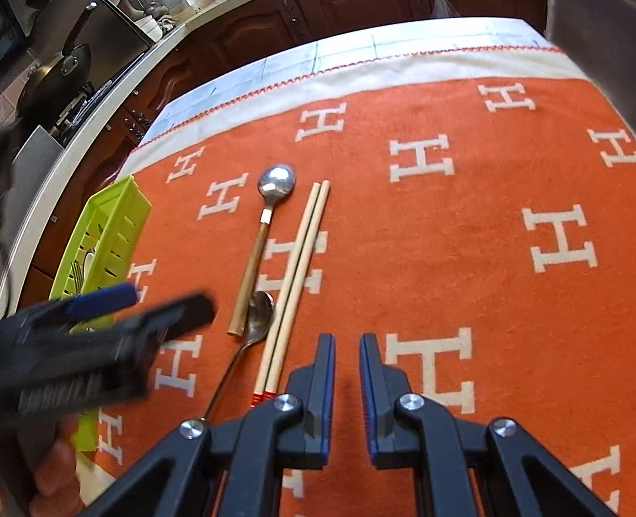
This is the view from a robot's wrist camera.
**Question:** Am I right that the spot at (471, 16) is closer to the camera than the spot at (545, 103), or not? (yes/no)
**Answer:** no

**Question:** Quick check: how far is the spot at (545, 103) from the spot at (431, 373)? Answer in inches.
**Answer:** 9.8 inches

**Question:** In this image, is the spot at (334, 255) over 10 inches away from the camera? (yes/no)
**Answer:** no

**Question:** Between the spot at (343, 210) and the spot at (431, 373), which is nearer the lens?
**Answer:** the spot at (431, 373)

